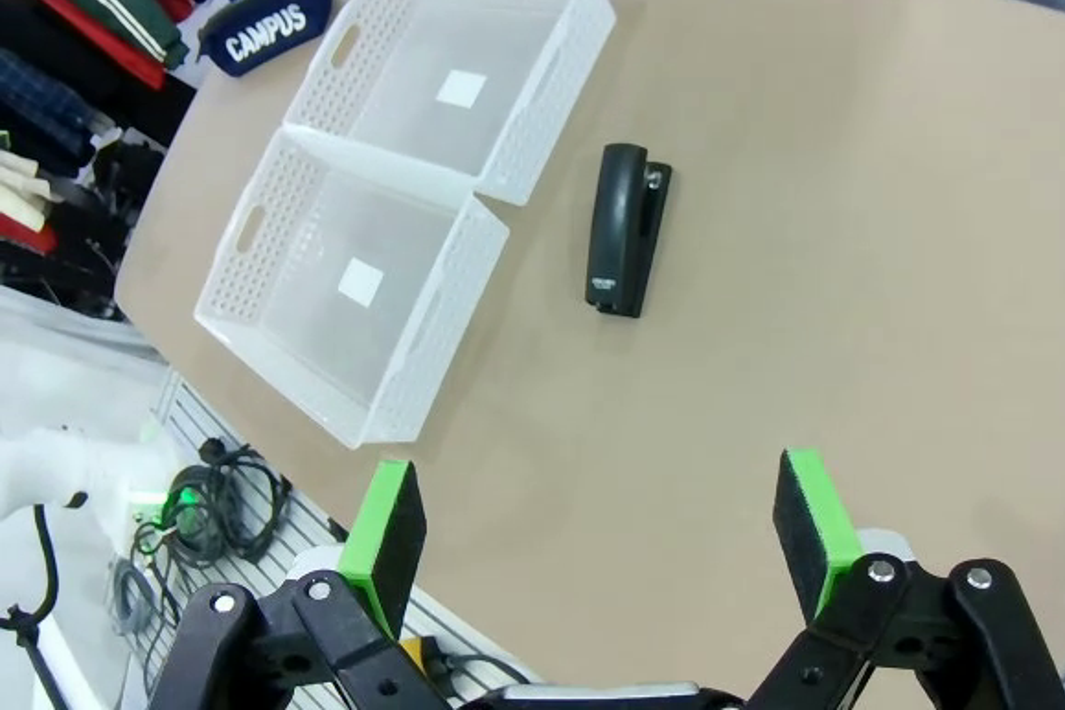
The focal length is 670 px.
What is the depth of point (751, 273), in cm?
44.7
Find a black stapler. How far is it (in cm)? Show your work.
Location: (631, 186)
Edges: (607, 313), (640, 147)
Size in the image = √((640 - 607)² + (313 - 147)²) = 169 px
True size ≈ 11.6 cm
Depth = focal length · true size / size in the image = 670 · 11.6 / 169 = 46.0 cm
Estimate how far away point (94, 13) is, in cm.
138.4
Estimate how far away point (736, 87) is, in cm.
49.4
